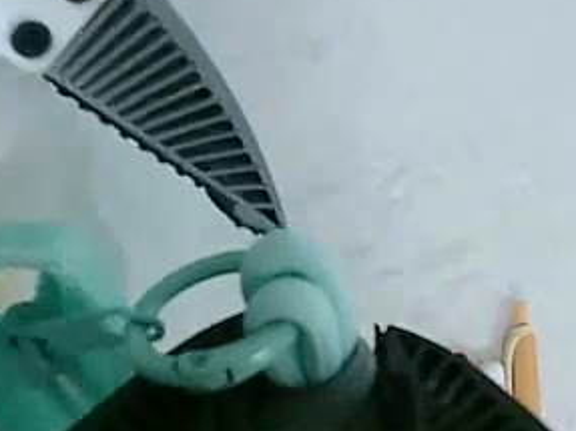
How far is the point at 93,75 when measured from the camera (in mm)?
148

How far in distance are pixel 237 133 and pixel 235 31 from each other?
0.215 meters

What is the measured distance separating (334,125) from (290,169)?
28 millimetres

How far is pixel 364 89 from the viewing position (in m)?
0.383

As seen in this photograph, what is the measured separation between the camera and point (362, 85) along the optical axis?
383mm

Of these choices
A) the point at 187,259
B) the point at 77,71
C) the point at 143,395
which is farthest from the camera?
the point at 187,259

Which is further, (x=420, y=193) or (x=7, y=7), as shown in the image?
(x=420, y=193)

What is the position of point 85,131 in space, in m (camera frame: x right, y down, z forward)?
(-0.075, -0.032, 0.345)

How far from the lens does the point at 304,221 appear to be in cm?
36.1

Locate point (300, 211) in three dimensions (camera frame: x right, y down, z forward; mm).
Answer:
(5, -2, 361)

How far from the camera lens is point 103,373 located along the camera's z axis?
13.3 cm

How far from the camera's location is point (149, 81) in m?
0.153

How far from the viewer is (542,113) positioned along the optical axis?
0.408 metres

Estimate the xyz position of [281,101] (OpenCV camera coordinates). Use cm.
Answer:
(-0.2, -4.7, 37.0)

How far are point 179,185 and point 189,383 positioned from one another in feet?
0.793

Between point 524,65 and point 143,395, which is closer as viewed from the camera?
point 143,395

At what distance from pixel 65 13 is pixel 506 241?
0.932 ft

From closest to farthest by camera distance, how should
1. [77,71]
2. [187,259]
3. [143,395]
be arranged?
1. [143,395]
2. [77,71]
3. [187,259]

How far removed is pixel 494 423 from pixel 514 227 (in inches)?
11.50

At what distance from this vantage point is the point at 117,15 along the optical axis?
0.470 feet

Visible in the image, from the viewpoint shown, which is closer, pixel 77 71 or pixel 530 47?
pixel 77 71

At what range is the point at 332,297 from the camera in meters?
0.122
